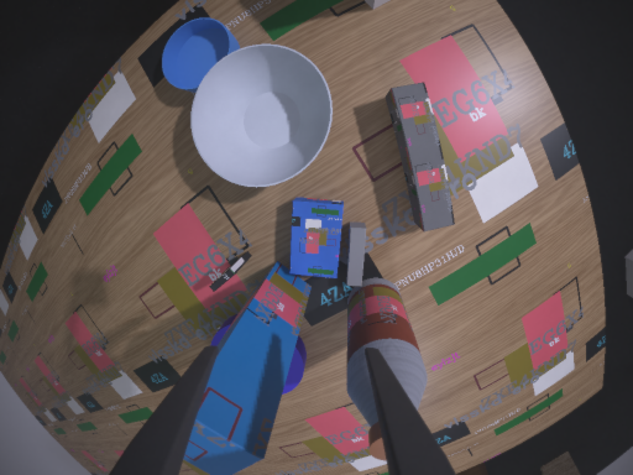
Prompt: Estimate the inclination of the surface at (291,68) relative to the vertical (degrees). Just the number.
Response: 33

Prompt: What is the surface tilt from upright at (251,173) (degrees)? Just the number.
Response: 30

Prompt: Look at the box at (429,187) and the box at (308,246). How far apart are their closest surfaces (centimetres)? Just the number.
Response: 6.3

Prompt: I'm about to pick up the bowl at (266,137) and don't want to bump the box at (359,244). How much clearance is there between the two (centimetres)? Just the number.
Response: 7.0

